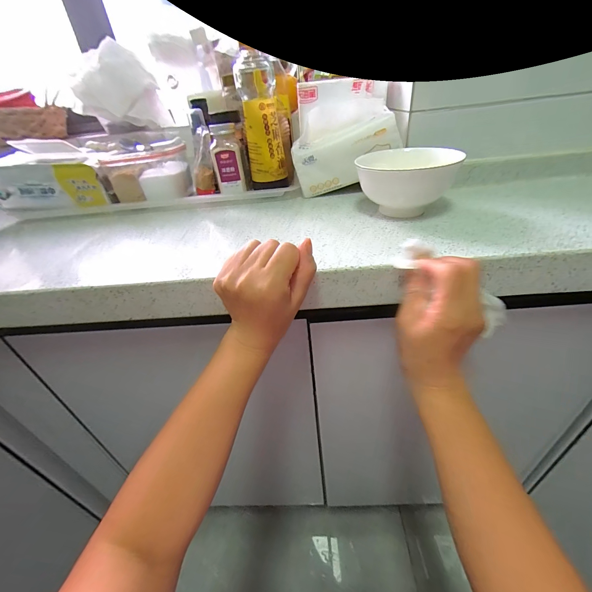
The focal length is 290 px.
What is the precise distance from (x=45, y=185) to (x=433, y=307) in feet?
2.089

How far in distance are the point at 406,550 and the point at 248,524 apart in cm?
40.3

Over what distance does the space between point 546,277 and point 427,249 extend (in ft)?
0.426

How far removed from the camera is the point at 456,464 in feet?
0.830

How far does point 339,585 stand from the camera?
0.682 metres

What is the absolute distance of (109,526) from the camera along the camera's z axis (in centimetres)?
22.8

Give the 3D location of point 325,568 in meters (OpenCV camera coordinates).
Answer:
(0.073, 0.675, 0.710)

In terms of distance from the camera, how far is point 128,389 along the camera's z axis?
64.6 centimetres

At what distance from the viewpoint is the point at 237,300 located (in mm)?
254

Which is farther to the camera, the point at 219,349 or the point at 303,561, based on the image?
the point at 303,561

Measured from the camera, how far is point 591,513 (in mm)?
430

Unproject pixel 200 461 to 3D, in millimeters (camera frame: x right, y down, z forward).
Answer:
(-85, 147, 254)

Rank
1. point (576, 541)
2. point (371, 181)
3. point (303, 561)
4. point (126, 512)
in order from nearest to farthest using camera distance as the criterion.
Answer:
1. point (126, 512)
2. point (371, 181)
3. point (576, 541)
4. point (303, 561)

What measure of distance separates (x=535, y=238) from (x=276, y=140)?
38.0 cm

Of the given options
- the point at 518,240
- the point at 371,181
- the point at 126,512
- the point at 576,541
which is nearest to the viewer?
the point at 126,512

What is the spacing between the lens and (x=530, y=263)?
0.276 meters

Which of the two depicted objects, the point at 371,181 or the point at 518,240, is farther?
the point at 371,181

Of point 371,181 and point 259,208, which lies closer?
point 371,181

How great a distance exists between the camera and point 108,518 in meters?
0.236

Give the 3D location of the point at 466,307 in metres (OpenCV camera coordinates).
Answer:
(0.142, 0.010, 0.239)

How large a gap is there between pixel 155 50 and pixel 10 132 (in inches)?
16.78

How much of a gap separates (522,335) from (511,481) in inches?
17.20

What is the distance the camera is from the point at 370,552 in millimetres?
724
